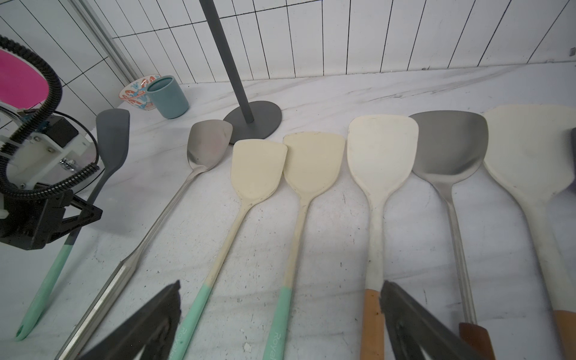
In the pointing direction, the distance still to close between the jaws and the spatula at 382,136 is 22.3 centimeters.
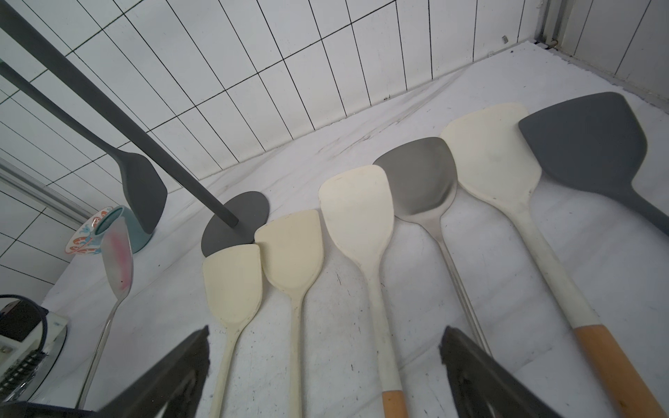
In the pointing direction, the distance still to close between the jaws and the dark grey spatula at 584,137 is 17.4 centimeters.
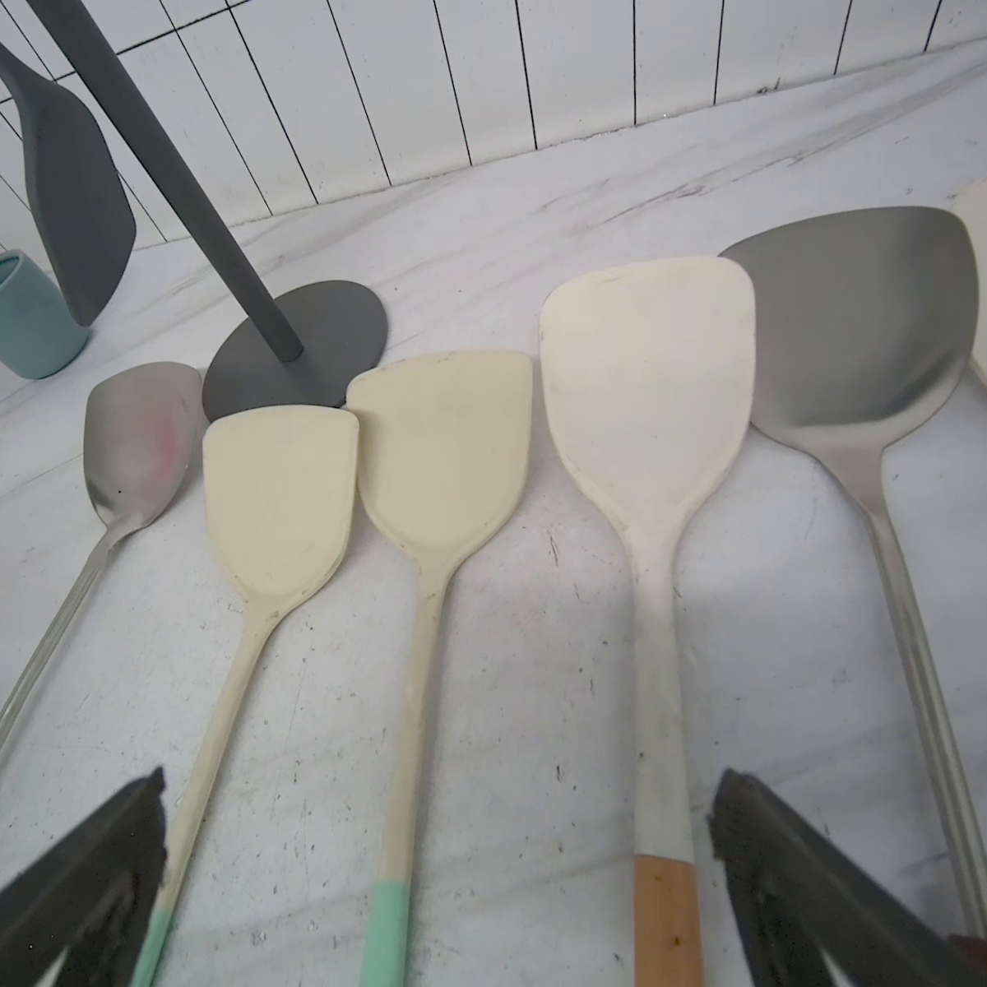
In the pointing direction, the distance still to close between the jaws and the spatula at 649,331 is 19.3 centimeters.
